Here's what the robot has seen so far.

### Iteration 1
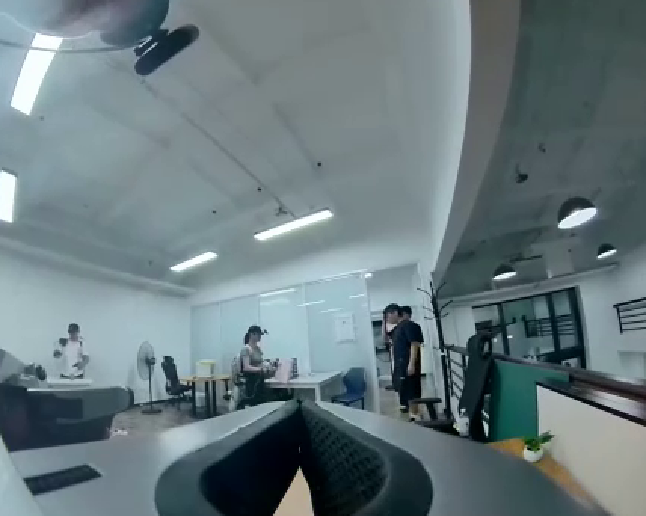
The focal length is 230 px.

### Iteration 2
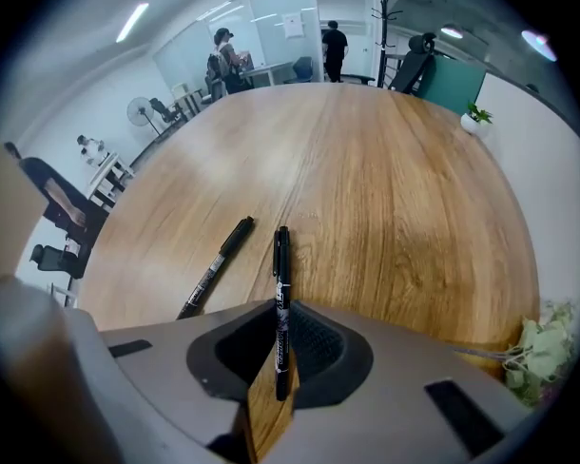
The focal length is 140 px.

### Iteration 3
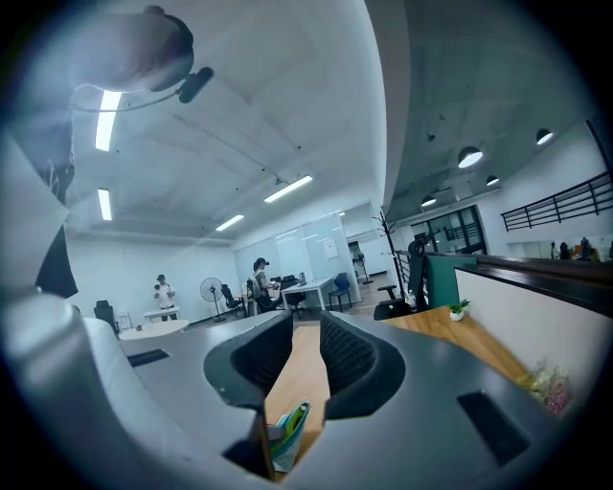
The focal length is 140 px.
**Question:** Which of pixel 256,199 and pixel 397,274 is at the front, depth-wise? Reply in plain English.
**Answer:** It's pixel 397,274.

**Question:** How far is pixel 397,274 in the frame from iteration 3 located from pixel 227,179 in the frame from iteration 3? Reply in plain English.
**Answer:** About 4.35 metres apart.

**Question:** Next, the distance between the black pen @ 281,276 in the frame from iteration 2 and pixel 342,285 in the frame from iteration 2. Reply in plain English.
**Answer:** I get 0.05 metres.

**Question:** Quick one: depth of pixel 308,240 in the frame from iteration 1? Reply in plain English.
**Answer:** Pixel 308,240 in the frame from iteration 1 sits about 4.58 metres away.

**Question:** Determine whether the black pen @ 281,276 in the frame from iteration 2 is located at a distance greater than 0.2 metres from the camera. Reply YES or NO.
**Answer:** NO

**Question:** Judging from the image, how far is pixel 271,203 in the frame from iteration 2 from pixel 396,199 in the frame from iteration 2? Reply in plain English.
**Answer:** roughly 0.14 metres

